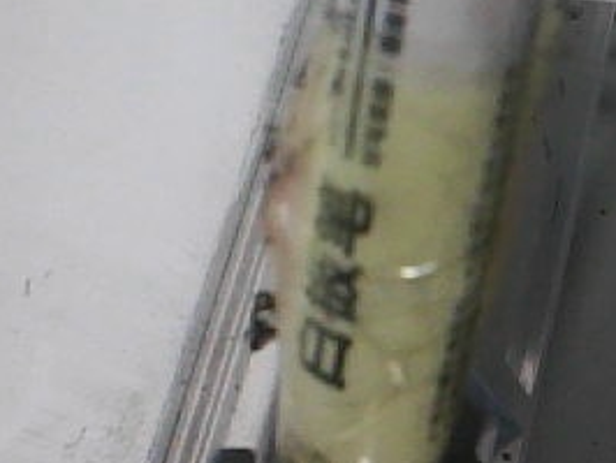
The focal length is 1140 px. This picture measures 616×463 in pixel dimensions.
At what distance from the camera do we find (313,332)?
0.100m

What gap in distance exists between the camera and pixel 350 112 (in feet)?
0.303

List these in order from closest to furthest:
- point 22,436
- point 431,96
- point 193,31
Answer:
point 431,96 < point 22,436 < point 193,31

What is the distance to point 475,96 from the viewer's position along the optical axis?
0.090 meters

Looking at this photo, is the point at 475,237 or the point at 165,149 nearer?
the point at 475,237

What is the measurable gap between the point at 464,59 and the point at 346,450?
3.7 centimetres

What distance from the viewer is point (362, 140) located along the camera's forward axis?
92 millimetres

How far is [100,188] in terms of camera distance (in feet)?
0.650

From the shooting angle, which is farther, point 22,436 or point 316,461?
point 22,436

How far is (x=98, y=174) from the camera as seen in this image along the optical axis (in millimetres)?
198

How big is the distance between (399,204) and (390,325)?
1.1 centimetres

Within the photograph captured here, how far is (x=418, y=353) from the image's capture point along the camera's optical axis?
0.099m

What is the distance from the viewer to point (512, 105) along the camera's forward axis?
92 mm

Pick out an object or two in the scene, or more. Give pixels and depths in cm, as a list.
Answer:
- marker (380, 304): 9.7 cm

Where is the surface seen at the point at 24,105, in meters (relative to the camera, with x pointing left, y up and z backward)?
(0.048, 0.021, -0.195)

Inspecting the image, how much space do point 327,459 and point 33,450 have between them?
97 mm

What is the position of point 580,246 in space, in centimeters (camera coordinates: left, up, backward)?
(-26.6, -1.5, -110.6)
